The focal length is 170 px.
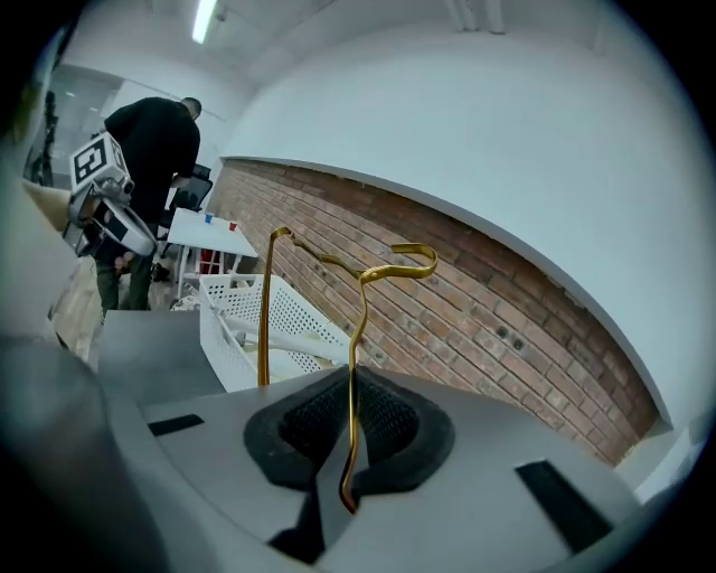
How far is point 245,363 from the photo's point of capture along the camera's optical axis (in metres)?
0.239

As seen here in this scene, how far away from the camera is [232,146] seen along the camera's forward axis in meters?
1.791

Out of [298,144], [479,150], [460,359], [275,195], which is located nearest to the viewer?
[479,150]

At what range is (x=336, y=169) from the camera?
68.1 centimetres

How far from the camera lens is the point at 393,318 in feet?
2.076

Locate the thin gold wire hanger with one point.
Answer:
(352, 357)

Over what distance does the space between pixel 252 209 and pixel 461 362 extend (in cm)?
179.1

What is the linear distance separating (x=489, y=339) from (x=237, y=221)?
2.106 m

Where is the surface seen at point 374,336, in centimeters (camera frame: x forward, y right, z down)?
(66.7, 7.9, 21.7)

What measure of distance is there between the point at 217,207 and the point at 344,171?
2569 mm

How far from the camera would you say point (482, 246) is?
0.483 m

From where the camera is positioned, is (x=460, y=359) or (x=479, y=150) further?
(x=460, y=359)

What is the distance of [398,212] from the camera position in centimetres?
64.4

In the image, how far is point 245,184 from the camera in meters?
1.502

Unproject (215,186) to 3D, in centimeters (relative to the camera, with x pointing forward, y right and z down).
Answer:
(243.5, -267.5, -185.8)

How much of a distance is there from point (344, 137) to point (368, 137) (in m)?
0.145

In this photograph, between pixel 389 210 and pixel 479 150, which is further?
pixel 389 210

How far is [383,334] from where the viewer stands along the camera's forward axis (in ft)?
2.127
